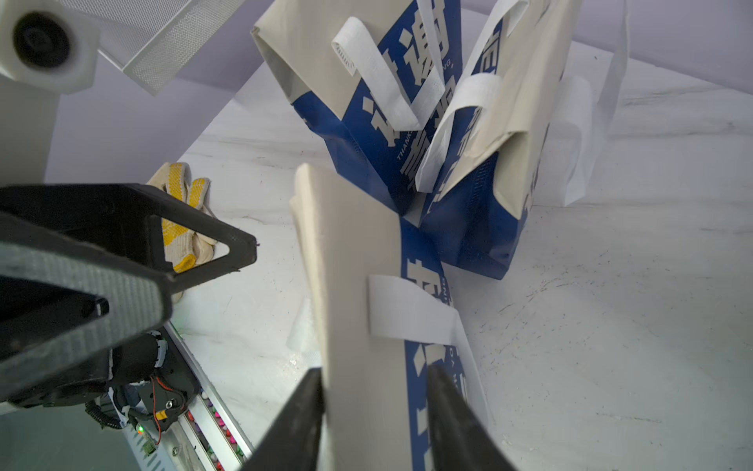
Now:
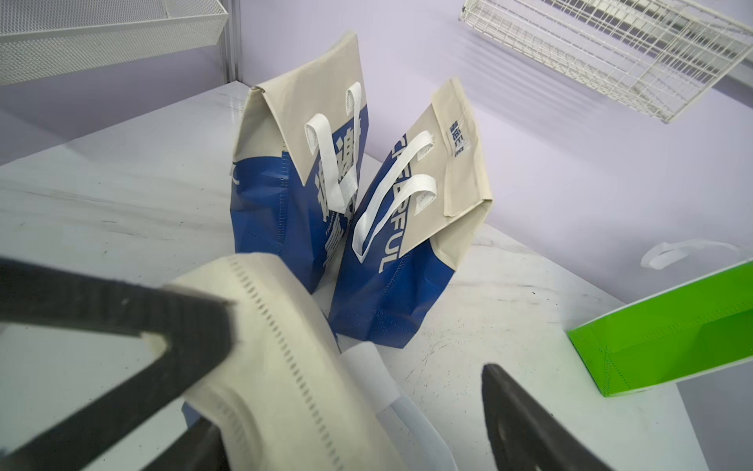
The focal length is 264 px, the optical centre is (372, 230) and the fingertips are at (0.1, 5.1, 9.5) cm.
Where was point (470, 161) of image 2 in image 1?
[532, 49]
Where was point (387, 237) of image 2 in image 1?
[449, 166]
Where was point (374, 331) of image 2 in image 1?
[462, 259]
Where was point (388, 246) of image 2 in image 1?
[444, 180]
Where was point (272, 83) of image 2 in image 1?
[267, 14]
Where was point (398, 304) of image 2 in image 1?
[478, 237]
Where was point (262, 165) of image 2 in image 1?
[312, 101]
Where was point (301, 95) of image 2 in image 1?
[314, 8]
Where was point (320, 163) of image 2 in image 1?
[365, 83]
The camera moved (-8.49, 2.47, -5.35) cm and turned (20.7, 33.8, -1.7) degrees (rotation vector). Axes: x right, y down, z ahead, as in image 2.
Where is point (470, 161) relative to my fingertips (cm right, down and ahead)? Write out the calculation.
Same point in image 1: (532, 49)
Lens distortion: small
With the camera's turn undone = (532, 49) rotated by (-20.7, -33.8, 1.7) degrees = (353, 183)
Shift in x = 353 - 470 = -117 px
Pixels from centre = 353 - 372 = -19 px
Depth = (focal length * move right - pixels from centre * move ahead) / shift = (264 * (-8.49) - (-19) * (-5.35)) / (-117) = (-2241.36 - 101.65) / (-117) = -2343.01 / (-117) = 20.0 cm
Right of the camera ≈ 7.5 cm
Down from the camera ≈ -4.8 cm
From the fingertips = (right, down, depth) - fingertips = (7.5, -4.8, 20.0) - (0.1, 5.1, 9.5) = (7.4, -9.9, 10.5) cm
Between the fingers? no
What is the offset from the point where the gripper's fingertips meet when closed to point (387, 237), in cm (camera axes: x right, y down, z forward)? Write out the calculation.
Same point in image 1: (449, 166)
Lens distortion: small
With the camera's turn undone = (449, 166) rotated by (-20.7, -33.8, 1.7) degrees = (287, 265)
Shift in x = 287 - 387 = -100 px
Pixels from centre = 287 - 372 = -85 px
Depth = (focal length * move right - pixels from centre * move ahead) / shift = (264 * (-8.49) - (-85) * (-5.35)) / (-100) = (-2241.36 - 454.75) / (-100) = -2696.11 / (-100) = 27.0 cm
Right of the camera = (x - centre x) * depth / focal length = (387 - 372) * 27.0 / 264 = 1.5 cm
Down from the camera = (y - centre y) * depth / focal length = (237 - 230) * 27.0 / 264 = 0.7 cm
From the fingertips = (right, down, depth) - fingertips = (1.5, 0.7, 27.0) - (0.1, 5.1, 9.5) = (1.4, -4.4, 17.5) cm
Between the fingers? no
